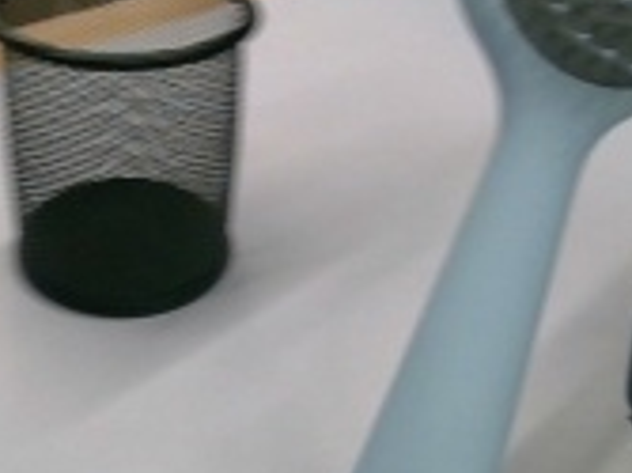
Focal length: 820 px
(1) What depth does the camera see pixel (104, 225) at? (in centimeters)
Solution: Depth: 26.1 cm.
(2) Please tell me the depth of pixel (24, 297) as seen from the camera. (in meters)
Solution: I'd estimate 0.281 m.
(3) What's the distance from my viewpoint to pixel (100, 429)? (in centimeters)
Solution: About 23.8 cm.
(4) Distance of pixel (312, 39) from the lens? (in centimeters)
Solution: 49.7 cm, roughly.
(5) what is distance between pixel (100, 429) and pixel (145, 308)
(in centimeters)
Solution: I'd say 5.3 cm.
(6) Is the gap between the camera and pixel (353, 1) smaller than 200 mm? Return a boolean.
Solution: False
